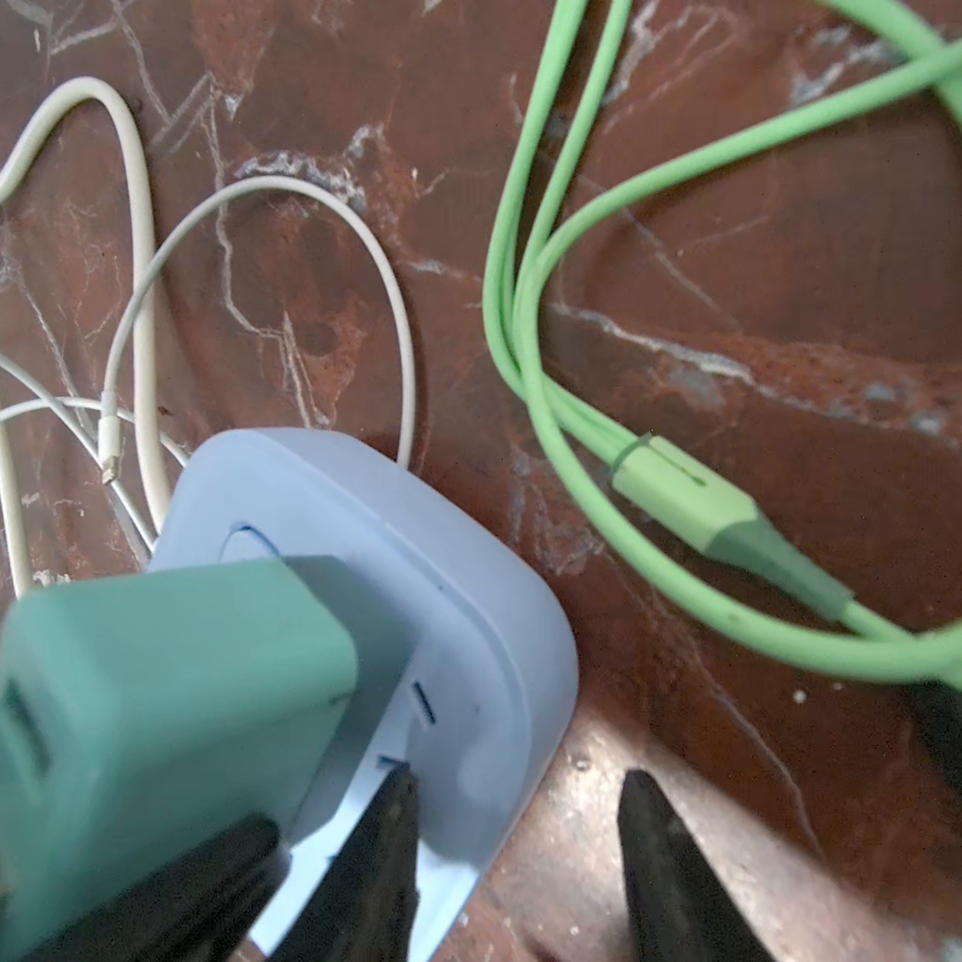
**For a viewer looking at a mirror reflection of this photo, which item sits on the right-hand side, the teal plug at (x=163, y=692) or the pale-blue socket at (x=495, y=616)?
A: the pale-blue socket
B: the teal plug**
B

**Would the pale-blue socket at (x=495, y=616) need a longer hook than the teal plug at (x=163, y=692) to pull it in to the camera?
A: no
B: yes**
B

**A tray lid slides in from the camera's right side. Which is hidden last: the teal plug at (x=163, y=692) or the pale-blue socket at (x=495, y=616)?
A: the pale-blue socket
B: the teal plug**
B

